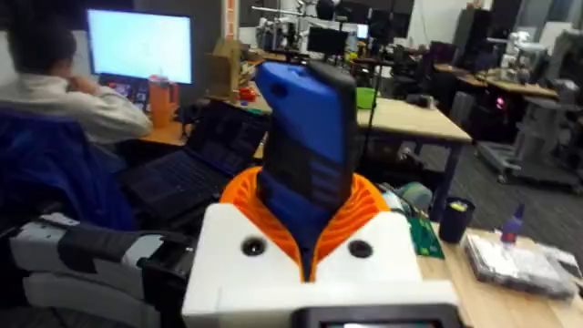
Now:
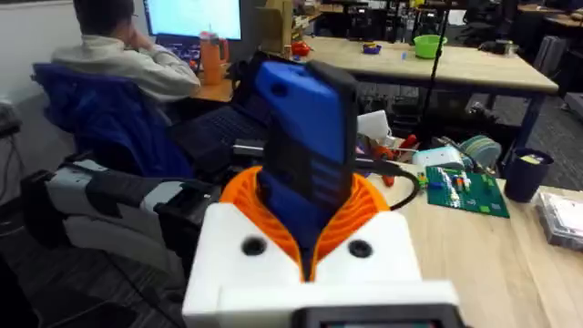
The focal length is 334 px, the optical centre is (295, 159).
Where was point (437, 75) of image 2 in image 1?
[373, 123]
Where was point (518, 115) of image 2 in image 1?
[441, 161]
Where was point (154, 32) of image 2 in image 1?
[96, 71]
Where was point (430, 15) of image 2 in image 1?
[364, 70]
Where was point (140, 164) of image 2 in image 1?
[77, 209]
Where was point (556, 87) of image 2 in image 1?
[470, 137]
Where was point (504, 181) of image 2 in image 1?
[438, 225]
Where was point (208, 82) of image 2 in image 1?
[156, 124]
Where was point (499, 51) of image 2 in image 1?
[422, 104]
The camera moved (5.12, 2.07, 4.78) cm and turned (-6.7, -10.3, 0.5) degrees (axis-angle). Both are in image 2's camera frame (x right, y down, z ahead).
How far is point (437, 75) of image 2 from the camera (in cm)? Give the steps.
Same point in image 1: (373, 123)
Lens distortion: small
Corrected for the turn = (373, 123) rotated by (6.7, 10.3, -0.5) degrees = (442, 78)
Disparity in x = 442 - 437 = 5 px, too small to triangulate
Depth ≈ 197.8 cm
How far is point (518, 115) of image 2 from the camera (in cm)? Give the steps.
Same point in image 1: (441, 161)
Lens distortion: small
Corrected for the turn = (441, 161) rotated by (6.7, 10.3, -0.5) degrees = (521, 118)
Disparity in x = 521 - 518 = 3 px, too small to triangulate
Depth ≈ 339.4 cm
